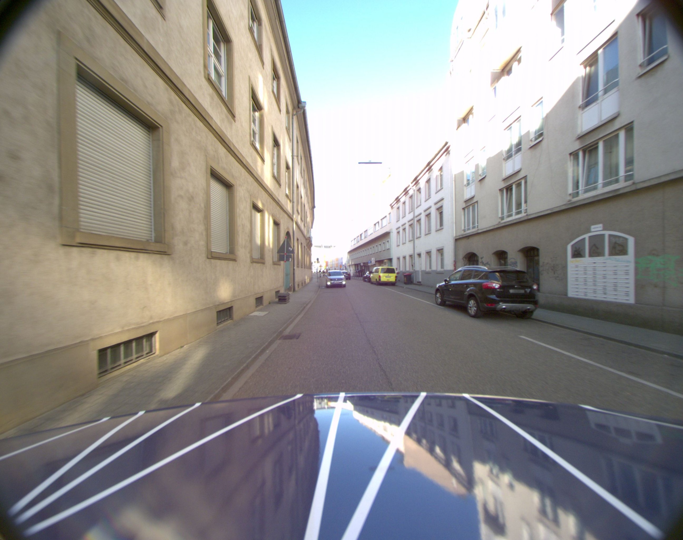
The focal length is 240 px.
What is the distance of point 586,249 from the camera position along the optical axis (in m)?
7.31

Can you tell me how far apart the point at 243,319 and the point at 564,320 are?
1019 cm

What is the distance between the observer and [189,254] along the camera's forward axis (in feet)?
16.4

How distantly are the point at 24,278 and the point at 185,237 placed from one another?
2605 mm

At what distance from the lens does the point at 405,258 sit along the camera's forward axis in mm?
26592

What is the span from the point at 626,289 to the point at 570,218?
8.65 ft

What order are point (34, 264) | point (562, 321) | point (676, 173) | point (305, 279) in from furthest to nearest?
point (305, 279) → point (562, 321) → point (676, 173) → point (34, 264)

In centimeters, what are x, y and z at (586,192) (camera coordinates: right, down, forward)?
(731, -239, 720)

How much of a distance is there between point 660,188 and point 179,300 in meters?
10.7

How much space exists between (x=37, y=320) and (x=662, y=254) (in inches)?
434

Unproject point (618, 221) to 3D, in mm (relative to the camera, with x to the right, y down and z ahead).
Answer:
(7359, -1355, 6399)

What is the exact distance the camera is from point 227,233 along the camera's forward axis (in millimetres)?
6972

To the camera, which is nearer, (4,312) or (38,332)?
(4,312)

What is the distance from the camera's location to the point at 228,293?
6730 mm

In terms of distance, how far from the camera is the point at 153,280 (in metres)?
4.03

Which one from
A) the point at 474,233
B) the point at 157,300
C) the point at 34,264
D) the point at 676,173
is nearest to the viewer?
the point at 34,264

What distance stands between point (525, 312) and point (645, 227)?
3.28 metres

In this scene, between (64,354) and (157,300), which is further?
(157,300)

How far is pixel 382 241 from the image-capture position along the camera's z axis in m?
34.8

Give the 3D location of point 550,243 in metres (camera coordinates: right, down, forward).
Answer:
(7.34, -1.03, 8.49)

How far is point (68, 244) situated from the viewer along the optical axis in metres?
2.81

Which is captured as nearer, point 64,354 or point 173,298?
point 64,354

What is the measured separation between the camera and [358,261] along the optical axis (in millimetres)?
52934
